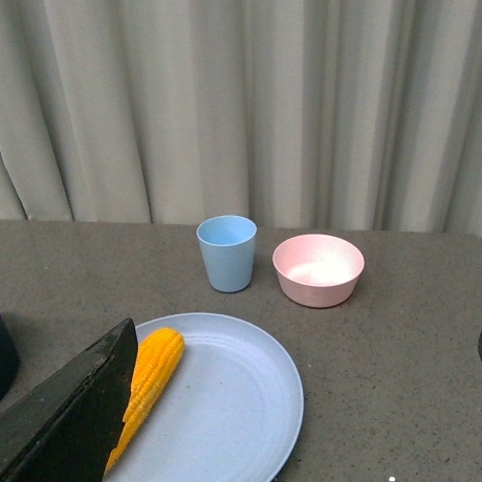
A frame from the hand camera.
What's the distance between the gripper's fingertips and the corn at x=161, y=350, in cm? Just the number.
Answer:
34.7
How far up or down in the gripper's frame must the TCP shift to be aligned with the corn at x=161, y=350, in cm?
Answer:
down by 23.8
